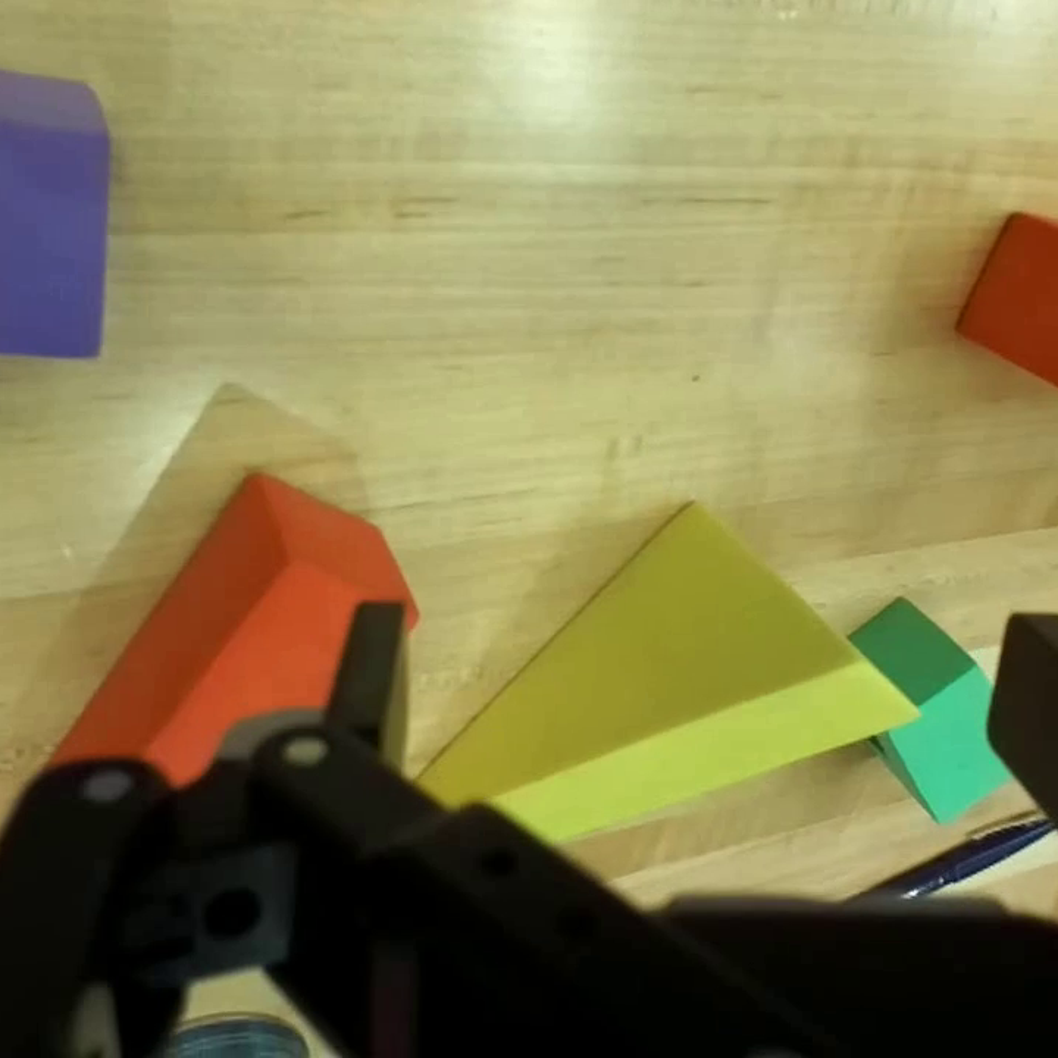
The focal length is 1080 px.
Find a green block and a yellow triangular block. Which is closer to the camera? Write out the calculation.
Green block: at (935, 751), depth ≈ 35.0 cm
Yellow triangular block: at (692, 685), depth ≈ 27.2 cm
Depths: 27.2 < 35.0
Closer: yellow triangular block
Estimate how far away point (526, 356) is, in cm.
25.5
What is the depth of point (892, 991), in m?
0.085
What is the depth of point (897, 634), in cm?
35.5
